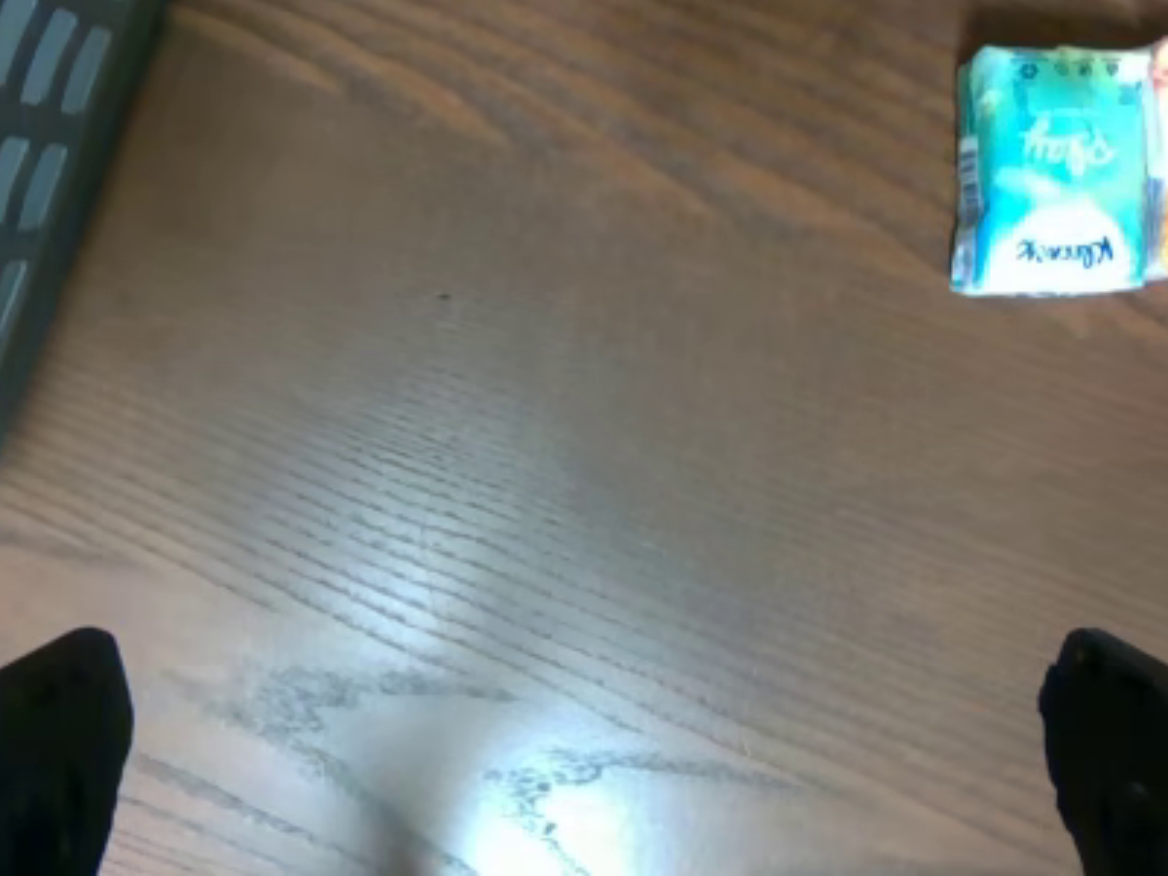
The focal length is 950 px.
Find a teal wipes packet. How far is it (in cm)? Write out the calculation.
Pixel: (1052, 103)
Endpoints: (1052, 51), (1052, 293)
Span in pixels = 293 - 51 = 242 px
Real span ≈ 7.3 cm
Distance from the camera = focal length × real span / span in pixels = 950 × 7.3 / 242 = 28.7 cm
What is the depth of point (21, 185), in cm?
26.3
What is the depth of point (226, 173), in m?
0.325
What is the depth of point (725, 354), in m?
0.324
